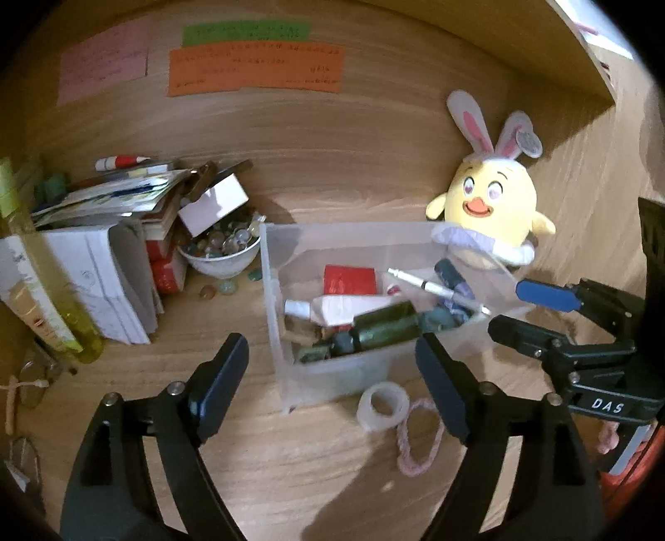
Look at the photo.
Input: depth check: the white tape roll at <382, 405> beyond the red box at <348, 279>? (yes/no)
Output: no
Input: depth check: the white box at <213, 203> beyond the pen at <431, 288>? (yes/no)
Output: no
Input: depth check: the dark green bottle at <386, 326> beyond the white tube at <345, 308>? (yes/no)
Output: no
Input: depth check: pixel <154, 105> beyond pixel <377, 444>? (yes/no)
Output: yes
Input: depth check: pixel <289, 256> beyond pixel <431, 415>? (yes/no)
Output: yes
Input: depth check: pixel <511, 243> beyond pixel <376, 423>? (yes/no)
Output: yes
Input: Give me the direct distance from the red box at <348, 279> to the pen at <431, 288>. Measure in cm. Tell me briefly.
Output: roughly 10.3 centimeters
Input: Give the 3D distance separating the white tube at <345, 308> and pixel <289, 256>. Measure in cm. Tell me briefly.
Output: Around 8.7 centimeters, point to point.
